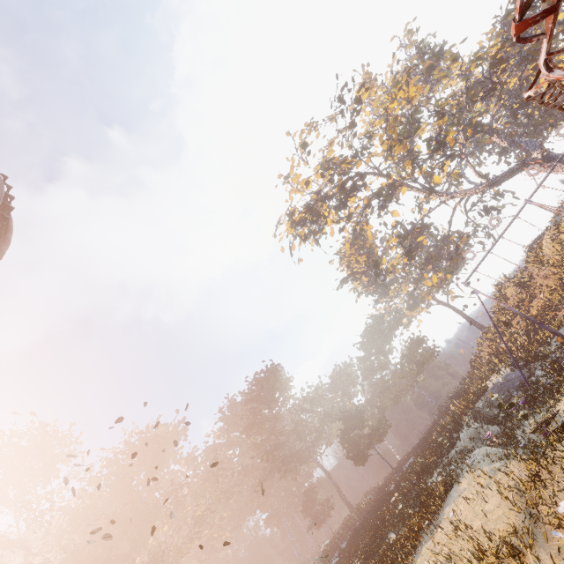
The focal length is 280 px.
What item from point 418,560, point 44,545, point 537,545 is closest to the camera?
point 537,545

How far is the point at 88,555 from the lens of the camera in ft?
113

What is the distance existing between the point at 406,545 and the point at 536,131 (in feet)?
191

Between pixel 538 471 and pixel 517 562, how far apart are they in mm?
2689

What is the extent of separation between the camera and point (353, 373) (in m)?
59.6

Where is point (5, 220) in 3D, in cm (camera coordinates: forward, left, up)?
(904, 886, 196)

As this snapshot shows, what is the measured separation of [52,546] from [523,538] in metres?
58.3

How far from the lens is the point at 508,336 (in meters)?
26.8

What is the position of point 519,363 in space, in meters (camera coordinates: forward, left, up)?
(20.86, -17.57, -6.03)

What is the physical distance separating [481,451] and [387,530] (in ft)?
24.7

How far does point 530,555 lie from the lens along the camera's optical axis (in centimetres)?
518

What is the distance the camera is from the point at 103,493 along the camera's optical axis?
1718 inches

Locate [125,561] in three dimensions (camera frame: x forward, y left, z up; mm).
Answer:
(33938, 18825, -33672)

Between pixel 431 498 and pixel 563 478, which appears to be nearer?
pixel 563 478

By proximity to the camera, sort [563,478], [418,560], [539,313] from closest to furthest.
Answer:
1. [563,478]
2. [418,560]
3. [539,313]

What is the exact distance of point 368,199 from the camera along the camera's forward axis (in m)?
29.5

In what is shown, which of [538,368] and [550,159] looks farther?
[550,159]

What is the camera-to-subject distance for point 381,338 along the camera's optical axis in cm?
5394

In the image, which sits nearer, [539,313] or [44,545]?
[539,313]

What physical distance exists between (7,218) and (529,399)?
24027 mm

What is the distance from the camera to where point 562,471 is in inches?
271

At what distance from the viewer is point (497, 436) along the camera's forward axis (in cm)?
1518

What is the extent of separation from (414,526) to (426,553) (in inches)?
55.6
